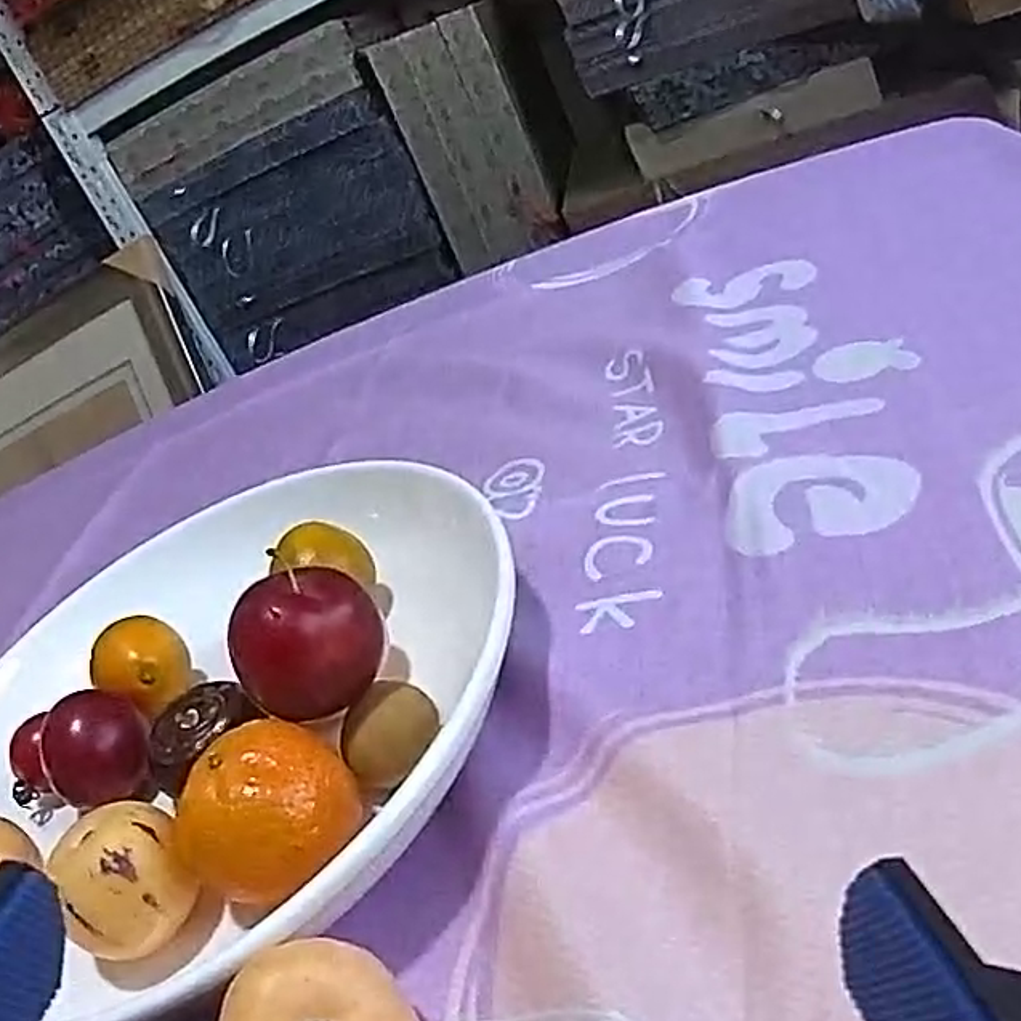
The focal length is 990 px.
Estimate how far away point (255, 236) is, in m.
1.35
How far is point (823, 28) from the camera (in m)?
1.04
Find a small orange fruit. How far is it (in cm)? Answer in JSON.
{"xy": [273, 802], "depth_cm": 23.0}
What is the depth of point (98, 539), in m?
0.58
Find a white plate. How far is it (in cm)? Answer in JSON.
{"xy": [433, 534], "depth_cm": 33.5}
